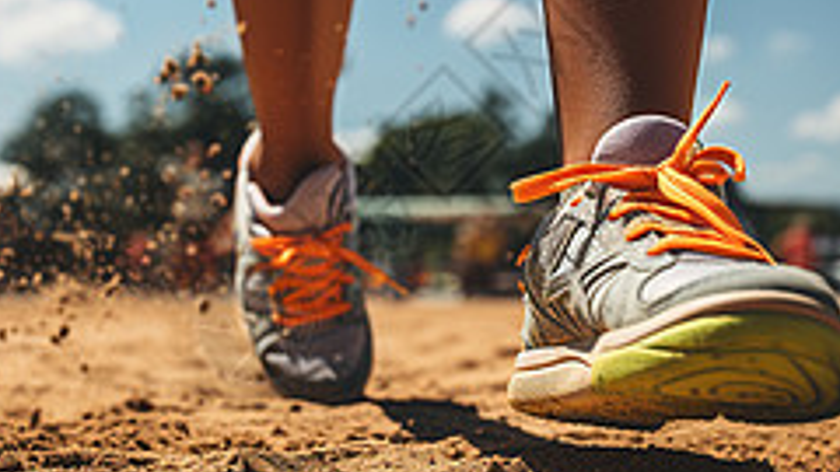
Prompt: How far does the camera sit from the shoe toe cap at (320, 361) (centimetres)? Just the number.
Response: 81.8

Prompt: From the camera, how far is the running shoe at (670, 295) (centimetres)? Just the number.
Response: 47.5

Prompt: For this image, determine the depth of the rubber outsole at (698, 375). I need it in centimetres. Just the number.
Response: 46.1

